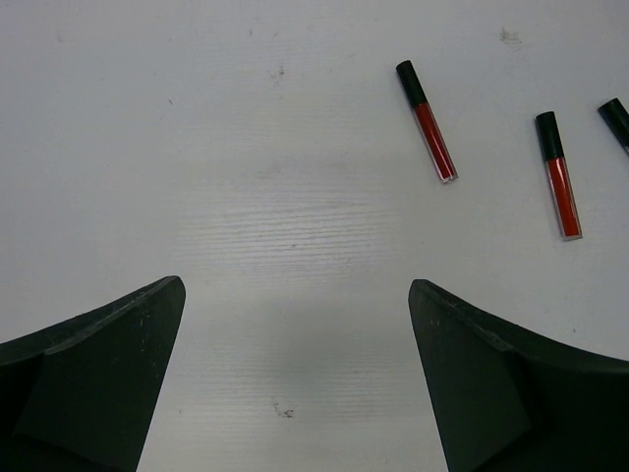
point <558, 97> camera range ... 31.2 centimetres
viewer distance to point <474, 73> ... 31.4 centimetres
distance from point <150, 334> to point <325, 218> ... 20.1 centimetres
